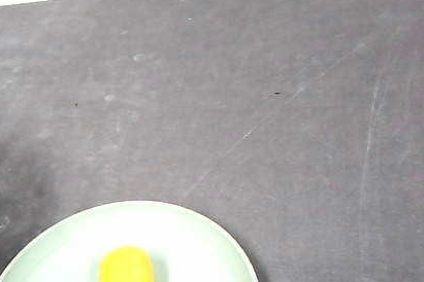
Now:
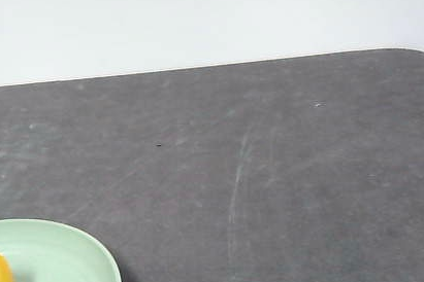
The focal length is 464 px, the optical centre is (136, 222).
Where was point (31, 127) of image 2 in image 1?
[135, 59]
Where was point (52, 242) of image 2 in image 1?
[183, 227]
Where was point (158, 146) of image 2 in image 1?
[277, 95]
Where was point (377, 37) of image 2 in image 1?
out of view
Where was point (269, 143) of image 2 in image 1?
[405, 97]
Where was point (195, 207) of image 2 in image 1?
[322, 184]
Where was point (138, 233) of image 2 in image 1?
[264, 214]
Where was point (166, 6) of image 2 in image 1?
out of view
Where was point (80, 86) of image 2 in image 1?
out of view
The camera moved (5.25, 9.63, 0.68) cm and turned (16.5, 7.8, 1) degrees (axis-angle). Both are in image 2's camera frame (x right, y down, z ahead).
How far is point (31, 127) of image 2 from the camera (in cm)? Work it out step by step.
Same point in image 1: (135, 59)
Lens distortion: small
Without the rotation = (135, 59) rotated by (-16.5, -7.8, -1) degrees = (71, 199)
Disparity in y = 199 - 127 = 72 px
Pixels from centre = 199 - 222 = -23 px
Depth = (focal length * move down - pixels from centre * move ahead) / disparity = (464 * 9.63 - (-23) * 0.68) / 72 = (4468.32 - (-15.64)) / 72 = 4483.96 / 72 = 62.3 cm
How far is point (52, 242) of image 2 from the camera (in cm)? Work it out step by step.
Same point in image 1: (183, 227)
Lens distortion: small
Without the rotation = (183, 227) rotated by (-16.5, -7.8, -1) degrees = (121, 364)
Disparity in y = 364 - 242 = 122 px
Pixels from centre = 364 - 222 = 142 px
Depth = (focal length * move down - pixels from centre * move ahead) / disparity = (464 * 9.63 - 142 * 0.68) / 122 = (4468.32 - 96.56) / 122 = 4371.76 / 122 = 35.8 cm
